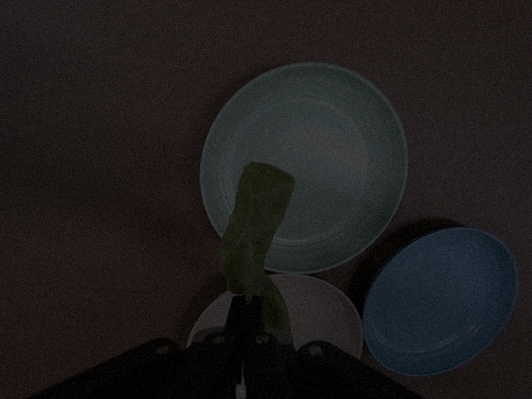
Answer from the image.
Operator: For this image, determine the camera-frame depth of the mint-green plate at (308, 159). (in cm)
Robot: 31.5 cm
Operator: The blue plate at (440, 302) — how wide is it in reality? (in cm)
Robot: 19.4 cm
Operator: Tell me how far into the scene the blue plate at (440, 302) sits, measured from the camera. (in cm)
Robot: 39.1 cm
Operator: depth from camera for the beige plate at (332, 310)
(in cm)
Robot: 36.6 cm
